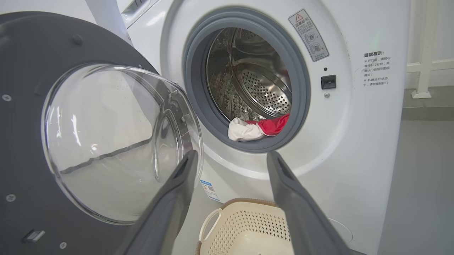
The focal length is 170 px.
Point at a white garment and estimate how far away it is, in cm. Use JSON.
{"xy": [245, 132], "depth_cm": 47.8}
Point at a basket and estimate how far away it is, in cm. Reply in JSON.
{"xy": [248, 232], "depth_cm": 54.2}
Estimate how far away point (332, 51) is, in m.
0.256
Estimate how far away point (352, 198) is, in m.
0.338
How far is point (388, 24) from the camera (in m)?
0.197
